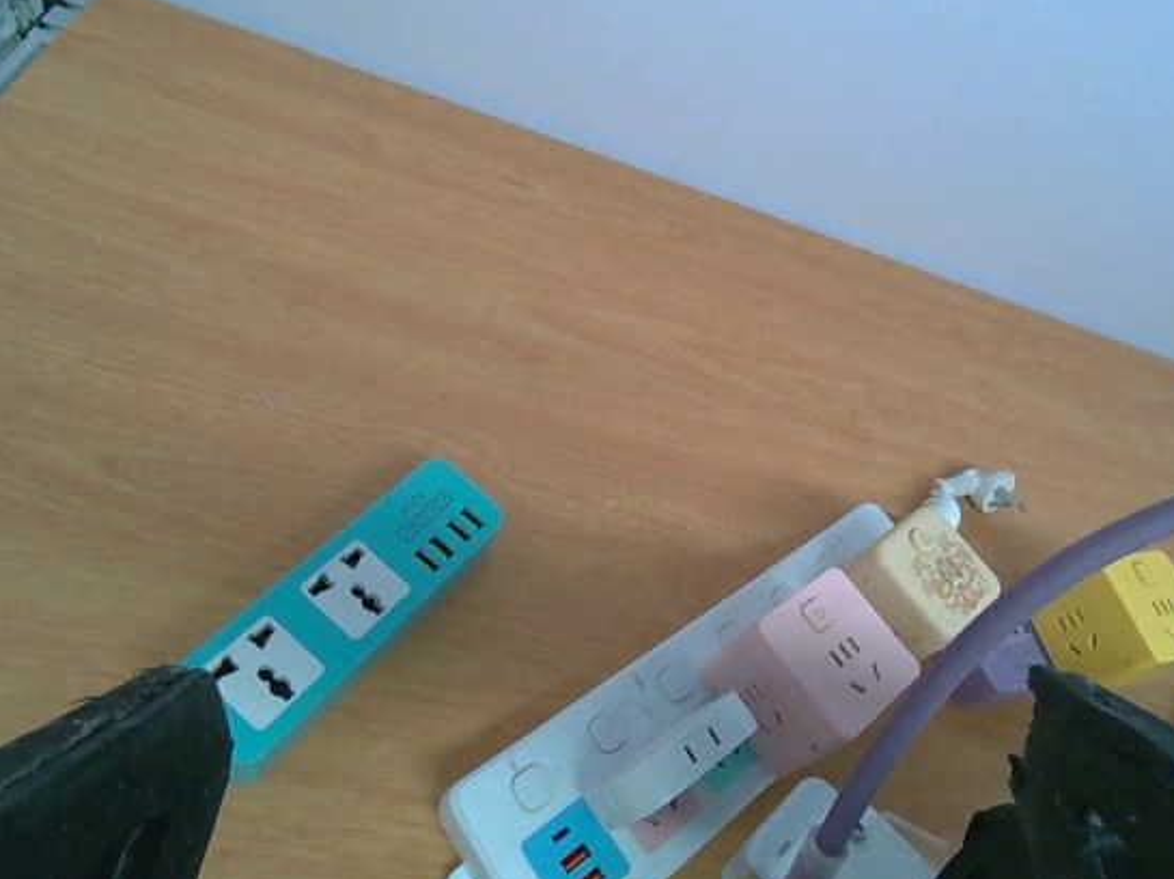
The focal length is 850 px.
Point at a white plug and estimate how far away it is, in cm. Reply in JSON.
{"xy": [677, 759], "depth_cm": 30.4}
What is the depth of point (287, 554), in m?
0.39
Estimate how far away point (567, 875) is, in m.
0.32
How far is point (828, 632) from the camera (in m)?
0.36
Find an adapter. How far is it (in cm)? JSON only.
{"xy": [309, 636], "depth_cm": 34.0}
